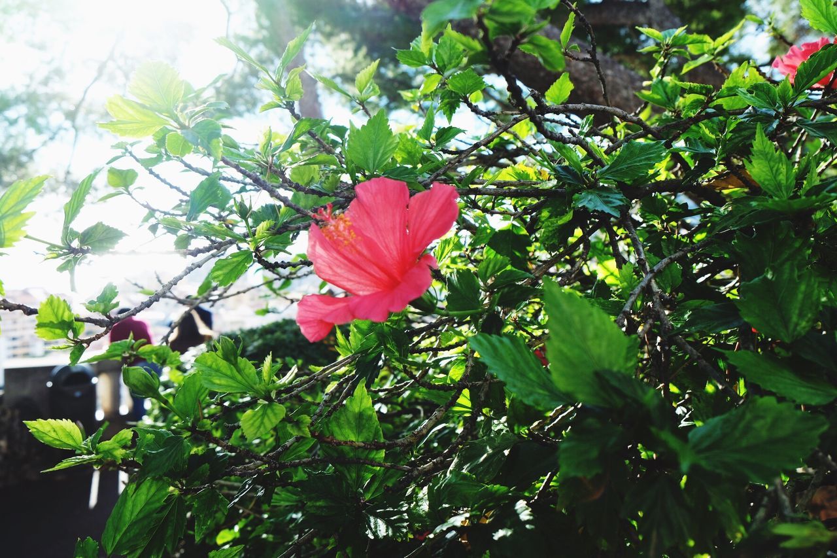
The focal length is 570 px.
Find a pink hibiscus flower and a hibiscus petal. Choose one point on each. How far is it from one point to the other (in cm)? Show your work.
Pink hibiscus flower: pixel (375, 252), depth ~ 35.8 cm
Hibiscus petal: pixel (382, 222), depth ~ 35.7 cm
Offset in the image plane ~ 1.9 cm
Depth offset = 35.8 - 35.7 = 0.1 cm
Straight-line distance = sqrt(offset in the image plane**2 + depth offset**2) = sqrt(1.9**2 + 0.1**2) = 1.9 cm
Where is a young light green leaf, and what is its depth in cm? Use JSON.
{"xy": [518, 369], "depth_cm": 27.1}
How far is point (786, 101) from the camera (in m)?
0.404
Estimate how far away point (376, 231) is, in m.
0.359
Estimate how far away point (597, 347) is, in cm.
24.6
